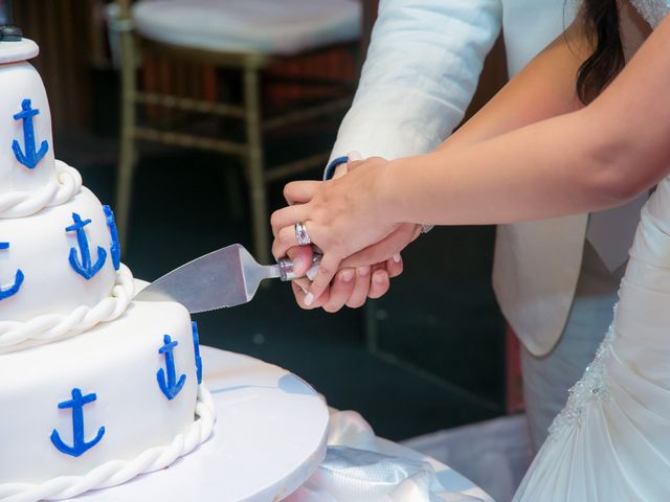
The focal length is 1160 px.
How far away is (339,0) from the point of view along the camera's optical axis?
3.49m

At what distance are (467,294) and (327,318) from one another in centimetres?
66

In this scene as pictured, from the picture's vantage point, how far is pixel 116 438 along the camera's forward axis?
107 centimetres

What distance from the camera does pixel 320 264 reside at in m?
1.26

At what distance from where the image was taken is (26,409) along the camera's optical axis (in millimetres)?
1010

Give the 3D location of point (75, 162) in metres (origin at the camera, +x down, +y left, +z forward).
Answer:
(-0.35, 1.02, 4.54)

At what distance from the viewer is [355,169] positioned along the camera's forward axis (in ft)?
3.93

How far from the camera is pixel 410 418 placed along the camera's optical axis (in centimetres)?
271

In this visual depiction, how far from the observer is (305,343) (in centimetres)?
310

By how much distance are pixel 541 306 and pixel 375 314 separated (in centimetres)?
147

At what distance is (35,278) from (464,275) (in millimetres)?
1756

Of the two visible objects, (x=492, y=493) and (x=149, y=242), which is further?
(x=149, y=242)

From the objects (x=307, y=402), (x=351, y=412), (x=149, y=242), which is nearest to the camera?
(x=307, y=402)

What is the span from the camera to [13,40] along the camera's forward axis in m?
1.08

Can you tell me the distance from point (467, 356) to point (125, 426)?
181 centimetres

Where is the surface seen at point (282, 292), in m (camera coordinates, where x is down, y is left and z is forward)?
(0.12, 0.16, 3.44)

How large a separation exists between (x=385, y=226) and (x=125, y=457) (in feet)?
1.11

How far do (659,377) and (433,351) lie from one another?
1.89 m

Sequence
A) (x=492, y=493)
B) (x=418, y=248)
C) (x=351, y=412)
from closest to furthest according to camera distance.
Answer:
(x=351, y=412) → (x=492, y=493) → (x=418, y=248)

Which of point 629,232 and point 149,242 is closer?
point 629,232

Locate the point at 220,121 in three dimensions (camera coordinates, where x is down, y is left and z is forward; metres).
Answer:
(-0.48, 0.43, 4.34)

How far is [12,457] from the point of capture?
1019mm

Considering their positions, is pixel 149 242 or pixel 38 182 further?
pixel 149 242
